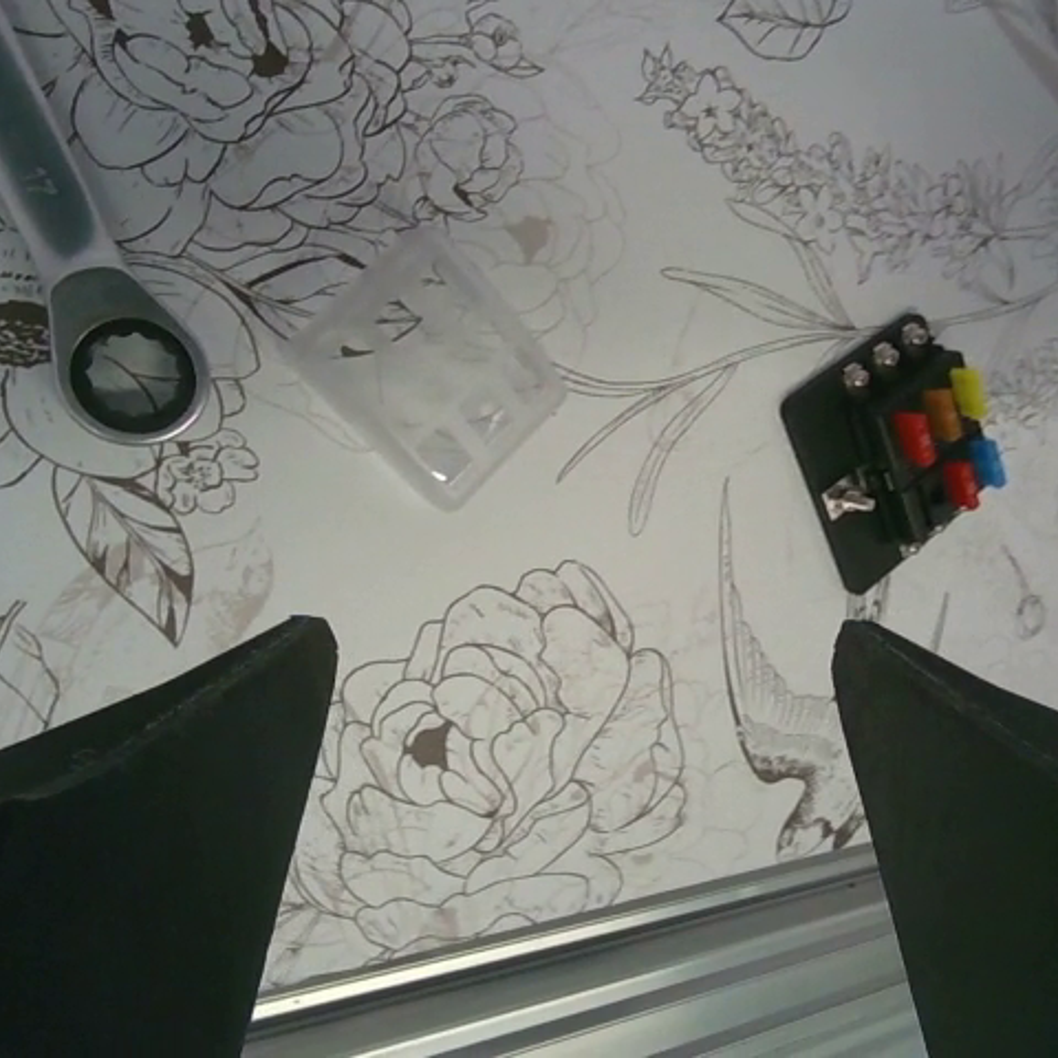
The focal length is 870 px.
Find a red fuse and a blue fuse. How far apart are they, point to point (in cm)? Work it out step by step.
Red fuse: pixel (911, 424), depth ≈ 29.4 cm
Blue fuse: pixel (984, 450), depth ≈ 31.5 cm
Gap in the image plane ≈ 3.5 cm
Depth gap = 31.5 − 29.4 = 2.1 cm
Total distance = √(gap in the image plane² + depth gap²) = √(3.5² + 2.1²) = 4.1 cm
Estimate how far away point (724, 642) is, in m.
0.311
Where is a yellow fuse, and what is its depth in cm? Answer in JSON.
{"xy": [970, 391], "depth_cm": 30.3}
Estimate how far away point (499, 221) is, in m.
0.241
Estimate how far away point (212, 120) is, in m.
0.204
